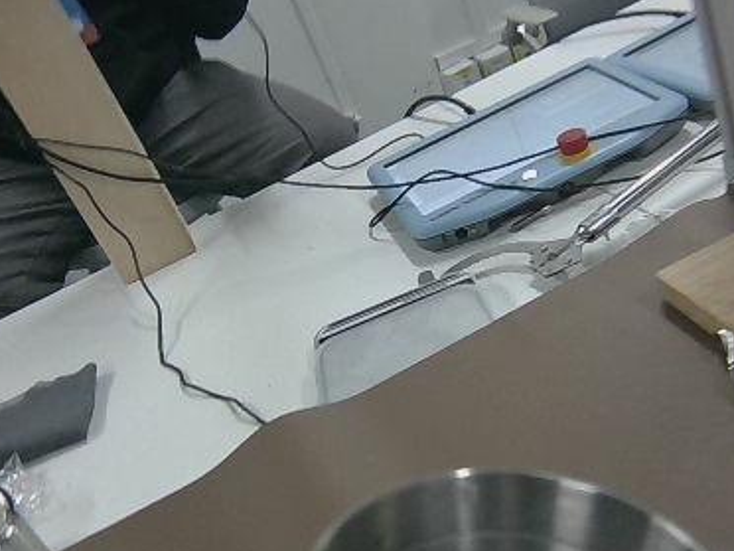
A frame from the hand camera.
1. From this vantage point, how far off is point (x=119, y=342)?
96.1 cm.
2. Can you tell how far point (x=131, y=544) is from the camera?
Roughly 48.8 cm.
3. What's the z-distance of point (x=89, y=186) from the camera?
103.3 cm from the camera.
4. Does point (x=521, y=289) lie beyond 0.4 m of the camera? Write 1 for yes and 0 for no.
1
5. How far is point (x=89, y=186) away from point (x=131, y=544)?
Estimated: 62.1 cm.
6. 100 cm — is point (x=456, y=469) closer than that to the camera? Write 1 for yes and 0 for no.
1
